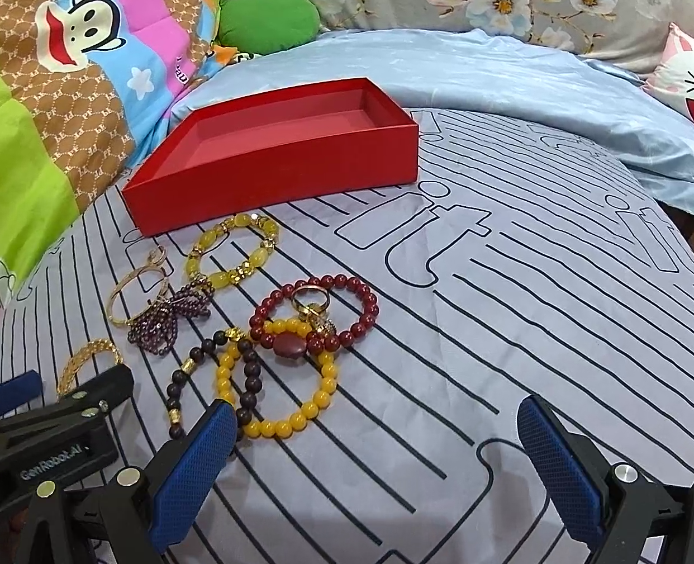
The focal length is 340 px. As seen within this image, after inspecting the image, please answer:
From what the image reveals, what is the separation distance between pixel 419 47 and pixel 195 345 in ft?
2.779

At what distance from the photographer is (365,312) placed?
175 millimetres

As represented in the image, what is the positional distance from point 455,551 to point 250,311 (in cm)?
15.8

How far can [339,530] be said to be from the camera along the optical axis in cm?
10.6

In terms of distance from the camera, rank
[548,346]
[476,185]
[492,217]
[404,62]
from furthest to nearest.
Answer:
[404,62], [476,185], [492,217], [548,346]

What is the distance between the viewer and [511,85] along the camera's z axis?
1.424ft

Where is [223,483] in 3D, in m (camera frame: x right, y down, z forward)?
(-0.055, 0.084, 0.123)

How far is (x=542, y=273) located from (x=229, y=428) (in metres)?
0.185

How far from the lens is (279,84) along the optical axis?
466 millimetres

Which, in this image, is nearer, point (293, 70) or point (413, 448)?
point (413, 448)

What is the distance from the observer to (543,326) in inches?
6.27

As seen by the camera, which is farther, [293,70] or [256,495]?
[293,70]

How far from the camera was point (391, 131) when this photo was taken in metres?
0.227

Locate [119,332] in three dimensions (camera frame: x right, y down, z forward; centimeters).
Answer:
(-15.2, 3.0, 19.2)

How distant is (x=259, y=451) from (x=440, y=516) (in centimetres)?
7.9

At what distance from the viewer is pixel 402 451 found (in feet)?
0.414

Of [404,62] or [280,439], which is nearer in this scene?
[280,439]

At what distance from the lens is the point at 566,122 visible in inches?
14.68

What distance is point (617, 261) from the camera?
0.185 meters

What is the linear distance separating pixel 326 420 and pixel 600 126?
513 millimetres

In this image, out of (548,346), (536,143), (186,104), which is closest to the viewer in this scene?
(548,346)

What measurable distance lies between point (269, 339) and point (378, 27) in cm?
122.7

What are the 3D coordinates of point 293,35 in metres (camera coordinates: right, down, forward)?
(-0.185, -0.777, 0.882)
